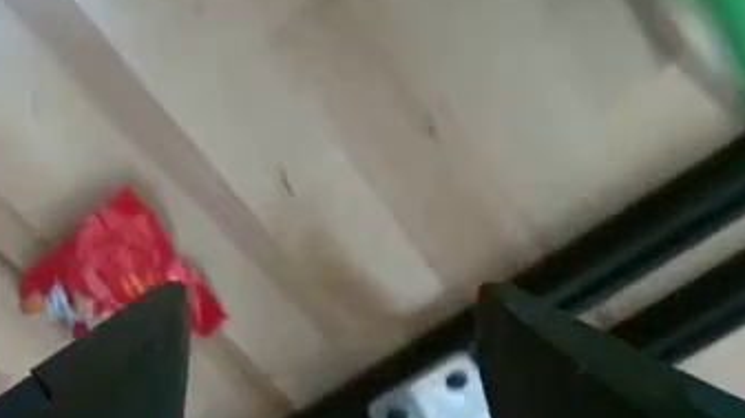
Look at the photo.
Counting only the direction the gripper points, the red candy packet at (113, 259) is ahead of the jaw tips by six inches.
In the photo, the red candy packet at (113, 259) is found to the left of the gripper.
